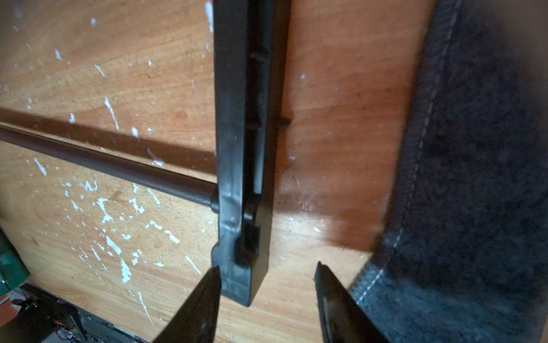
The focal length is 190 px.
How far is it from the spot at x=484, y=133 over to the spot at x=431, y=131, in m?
0.015 meters

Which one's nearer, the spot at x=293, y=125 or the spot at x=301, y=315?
The spot at x=293, y=125

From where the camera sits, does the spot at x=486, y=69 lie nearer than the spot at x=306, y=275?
Yep

